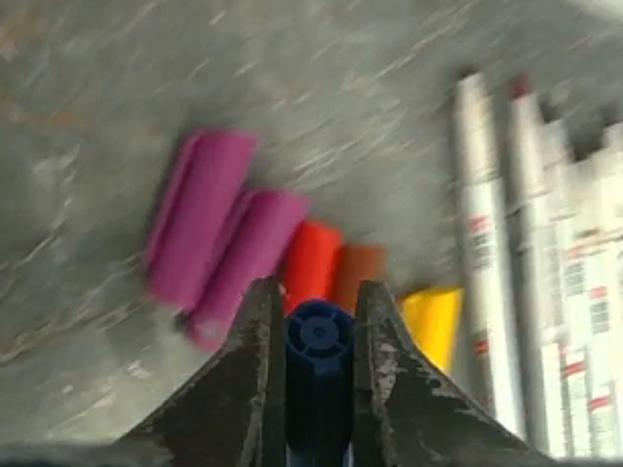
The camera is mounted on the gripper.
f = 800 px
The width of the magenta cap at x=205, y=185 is 0.015 m.
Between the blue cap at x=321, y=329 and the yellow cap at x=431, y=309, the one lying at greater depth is the yellow cap.
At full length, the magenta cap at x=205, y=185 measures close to 0.039 m.
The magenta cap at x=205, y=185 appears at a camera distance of 0.176 m.
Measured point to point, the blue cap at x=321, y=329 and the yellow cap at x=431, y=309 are 0.094 m apart.
